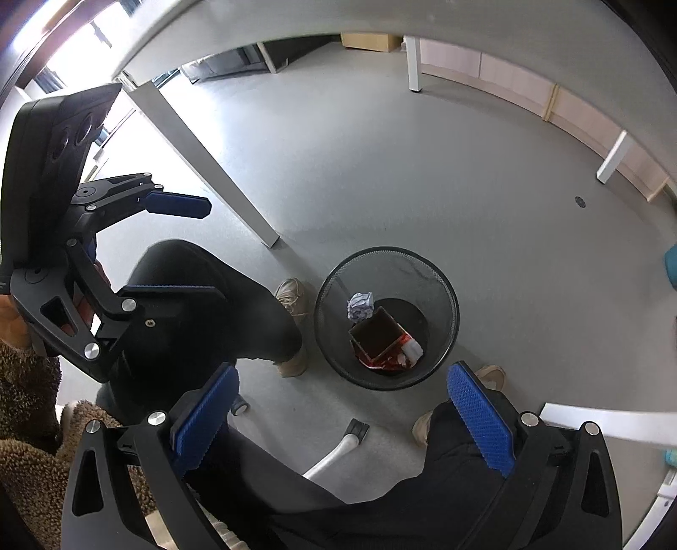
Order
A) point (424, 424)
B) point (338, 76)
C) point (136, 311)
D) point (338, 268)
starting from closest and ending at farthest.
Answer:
1. point (136, 311)
2. point (338, 268)
3. point (424, 424)
4. point (338, 76)

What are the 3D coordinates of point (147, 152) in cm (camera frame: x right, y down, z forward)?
(-160.5, -114.6, 146.4)

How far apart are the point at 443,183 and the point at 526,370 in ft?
2.193

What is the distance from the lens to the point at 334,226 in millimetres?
839

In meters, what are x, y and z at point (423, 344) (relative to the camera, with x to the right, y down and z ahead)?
(0.214, 0.139, 0.651)

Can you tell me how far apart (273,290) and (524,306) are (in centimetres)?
78.1

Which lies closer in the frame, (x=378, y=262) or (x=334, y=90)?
(x=378, y=262)

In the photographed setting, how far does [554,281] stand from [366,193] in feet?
2.323

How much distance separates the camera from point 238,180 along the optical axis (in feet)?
3.403

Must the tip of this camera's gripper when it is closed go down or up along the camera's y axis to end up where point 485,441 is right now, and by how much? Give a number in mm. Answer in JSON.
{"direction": "down", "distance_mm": 19}

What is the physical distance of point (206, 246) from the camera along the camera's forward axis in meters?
0.946

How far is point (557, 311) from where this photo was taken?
0.597 m

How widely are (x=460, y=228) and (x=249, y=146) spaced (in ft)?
3.504

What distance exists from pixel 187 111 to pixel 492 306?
2.646m

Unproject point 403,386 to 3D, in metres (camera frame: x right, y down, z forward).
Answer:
(0.102, 0.159, 0.405)

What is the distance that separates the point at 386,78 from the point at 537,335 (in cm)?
149.8

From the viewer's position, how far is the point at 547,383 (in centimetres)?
54.6

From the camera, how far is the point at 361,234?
811 millimetres

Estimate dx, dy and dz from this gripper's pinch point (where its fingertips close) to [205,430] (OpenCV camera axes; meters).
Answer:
(-0.052, 0.015, -0.053)

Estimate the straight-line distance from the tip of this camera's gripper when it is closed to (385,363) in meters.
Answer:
0.540

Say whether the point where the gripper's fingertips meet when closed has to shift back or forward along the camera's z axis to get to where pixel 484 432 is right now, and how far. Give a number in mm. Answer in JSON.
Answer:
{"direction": "back", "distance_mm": 53}

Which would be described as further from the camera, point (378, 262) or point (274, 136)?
point (274, 136)

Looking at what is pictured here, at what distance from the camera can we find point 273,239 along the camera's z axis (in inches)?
33.28

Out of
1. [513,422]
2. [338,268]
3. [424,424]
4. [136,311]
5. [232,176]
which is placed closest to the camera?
[513,422]

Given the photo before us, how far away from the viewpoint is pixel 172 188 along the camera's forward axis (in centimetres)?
115.8

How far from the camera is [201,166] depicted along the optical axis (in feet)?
1.521

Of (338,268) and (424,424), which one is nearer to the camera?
(338,268)
